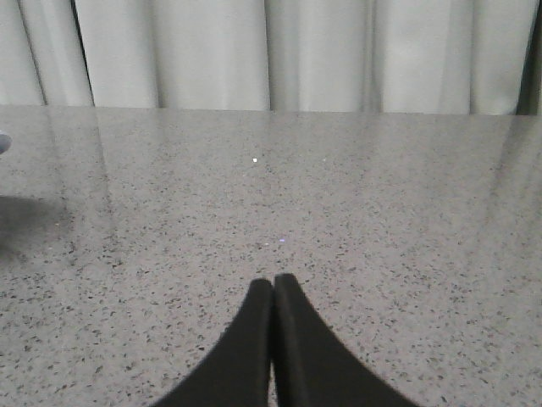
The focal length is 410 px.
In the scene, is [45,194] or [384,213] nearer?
[384,213]

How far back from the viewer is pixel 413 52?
1.886 feet

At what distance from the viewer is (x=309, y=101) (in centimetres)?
60.6

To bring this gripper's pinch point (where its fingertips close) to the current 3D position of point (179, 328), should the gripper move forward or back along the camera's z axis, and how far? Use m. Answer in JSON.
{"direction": "forward", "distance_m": 0.100}

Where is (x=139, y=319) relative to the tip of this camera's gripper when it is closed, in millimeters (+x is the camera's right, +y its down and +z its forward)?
(-73, 35, 106)

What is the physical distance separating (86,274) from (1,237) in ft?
0.287

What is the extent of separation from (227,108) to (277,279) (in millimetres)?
530

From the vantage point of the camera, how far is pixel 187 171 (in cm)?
40.3

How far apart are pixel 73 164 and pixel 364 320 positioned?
32.9cm

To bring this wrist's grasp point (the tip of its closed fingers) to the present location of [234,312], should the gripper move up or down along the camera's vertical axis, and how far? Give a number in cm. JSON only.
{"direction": "down", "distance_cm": 3.3}

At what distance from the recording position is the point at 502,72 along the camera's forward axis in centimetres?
56.8

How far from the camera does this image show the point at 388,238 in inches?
11.67

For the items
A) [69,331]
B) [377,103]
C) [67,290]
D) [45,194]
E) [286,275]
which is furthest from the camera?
[377,103]

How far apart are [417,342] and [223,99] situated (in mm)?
477

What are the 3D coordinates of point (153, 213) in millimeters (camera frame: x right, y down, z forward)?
(-96, 15, 329)

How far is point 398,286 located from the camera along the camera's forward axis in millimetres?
250

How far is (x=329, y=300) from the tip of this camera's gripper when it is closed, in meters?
0.127

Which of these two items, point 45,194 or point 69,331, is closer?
point 69,331

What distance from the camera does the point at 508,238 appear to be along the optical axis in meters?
0.299

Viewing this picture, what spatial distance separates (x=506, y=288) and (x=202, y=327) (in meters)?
0.179

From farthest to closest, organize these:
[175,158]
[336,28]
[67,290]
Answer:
[336,28] → [175,158] → [67,290]

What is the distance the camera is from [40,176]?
0.390 metres

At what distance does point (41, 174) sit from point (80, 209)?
0.317 ft

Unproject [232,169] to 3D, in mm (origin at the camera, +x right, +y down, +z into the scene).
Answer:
(-42, -25, 411)

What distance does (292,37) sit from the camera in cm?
58.0

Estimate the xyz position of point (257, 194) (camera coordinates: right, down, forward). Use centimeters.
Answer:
(-1.4, 0.0, 36.0)

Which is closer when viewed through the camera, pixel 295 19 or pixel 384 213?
pixel 384 213
